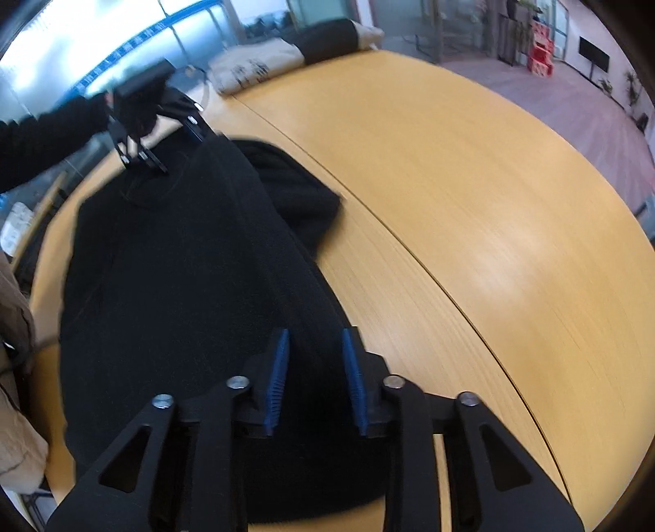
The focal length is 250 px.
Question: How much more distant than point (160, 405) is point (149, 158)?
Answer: 20.9 cm

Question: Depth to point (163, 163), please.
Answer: 27.4 cm

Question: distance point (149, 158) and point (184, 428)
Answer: 35.2 cm

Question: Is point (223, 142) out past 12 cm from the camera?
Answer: Yes

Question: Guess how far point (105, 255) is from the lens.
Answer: 22.7 cm

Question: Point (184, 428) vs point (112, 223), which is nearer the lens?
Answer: Point (184, 428)

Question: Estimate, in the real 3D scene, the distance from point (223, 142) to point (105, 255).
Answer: 19.9 cm

